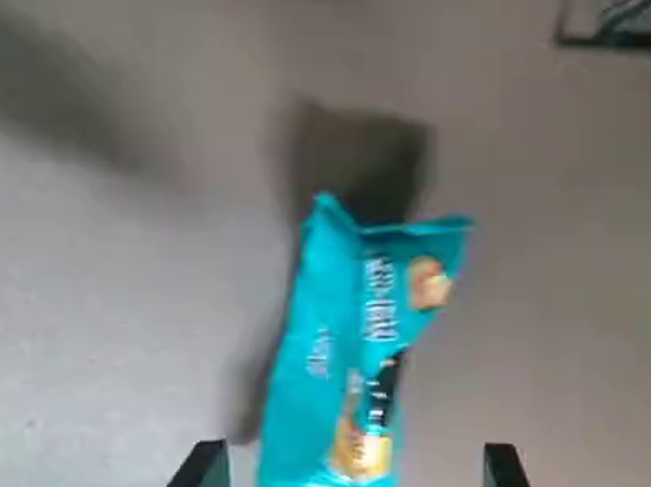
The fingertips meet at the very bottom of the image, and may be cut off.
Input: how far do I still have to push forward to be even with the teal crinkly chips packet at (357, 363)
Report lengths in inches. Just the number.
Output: 1.4
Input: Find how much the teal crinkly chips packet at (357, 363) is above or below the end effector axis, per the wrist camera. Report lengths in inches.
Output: up: 0.5
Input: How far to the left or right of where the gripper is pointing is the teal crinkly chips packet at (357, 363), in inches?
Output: left: 0.1
